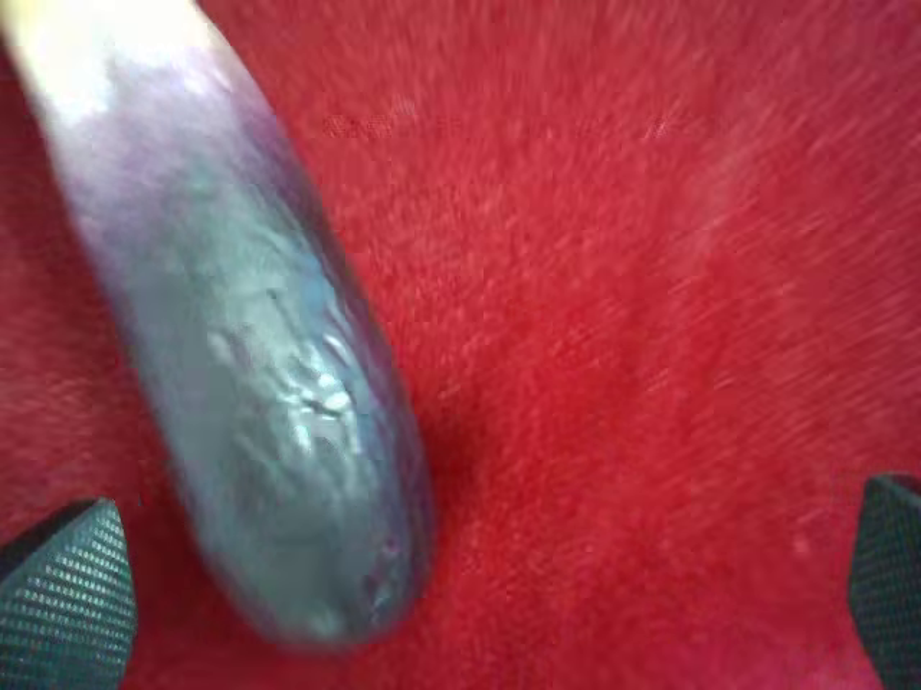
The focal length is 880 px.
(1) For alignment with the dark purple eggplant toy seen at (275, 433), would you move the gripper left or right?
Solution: Left
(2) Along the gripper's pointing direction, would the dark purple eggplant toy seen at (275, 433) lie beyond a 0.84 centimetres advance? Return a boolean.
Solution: True
